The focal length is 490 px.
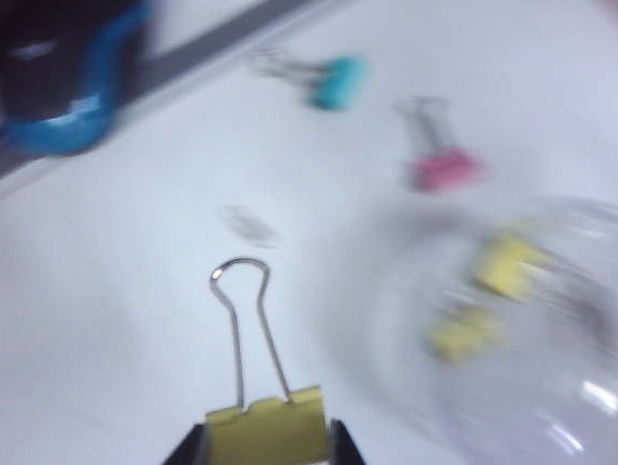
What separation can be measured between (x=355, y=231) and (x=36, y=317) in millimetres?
149

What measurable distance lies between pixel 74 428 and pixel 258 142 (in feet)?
0.492

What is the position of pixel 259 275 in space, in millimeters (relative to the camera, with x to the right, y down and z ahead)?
(-22, 20, 224)

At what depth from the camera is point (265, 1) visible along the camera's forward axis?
0.248 m

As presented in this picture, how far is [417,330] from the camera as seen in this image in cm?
21.1

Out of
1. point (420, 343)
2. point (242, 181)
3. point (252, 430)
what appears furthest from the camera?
point (242, 181)

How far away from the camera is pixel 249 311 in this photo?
8.72 inches

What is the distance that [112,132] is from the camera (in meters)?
0.243

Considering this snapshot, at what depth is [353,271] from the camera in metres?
0.223

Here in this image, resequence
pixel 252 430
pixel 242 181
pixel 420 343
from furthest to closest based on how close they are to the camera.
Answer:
pixel 242 181
pixel 420 343
pixel 252 430

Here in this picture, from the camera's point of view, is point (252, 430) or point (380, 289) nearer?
point (252, 430)

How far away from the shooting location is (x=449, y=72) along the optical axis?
240mm

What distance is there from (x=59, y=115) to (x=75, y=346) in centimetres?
10.0

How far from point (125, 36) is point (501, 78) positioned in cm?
17.4

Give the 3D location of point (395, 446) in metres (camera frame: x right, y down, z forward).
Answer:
(0.036, 0.090, 0.207)

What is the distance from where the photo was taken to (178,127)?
0.242m

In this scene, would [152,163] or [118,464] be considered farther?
[152,163]

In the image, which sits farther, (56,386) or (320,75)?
(320,75)

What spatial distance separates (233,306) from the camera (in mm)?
222

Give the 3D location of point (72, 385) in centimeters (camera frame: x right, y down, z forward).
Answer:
(-10.3, 6.7, 21.8)

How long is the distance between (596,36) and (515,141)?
6.9 centimetres

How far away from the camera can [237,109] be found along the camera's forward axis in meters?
0.242

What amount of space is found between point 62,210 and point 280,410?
0.178 metres
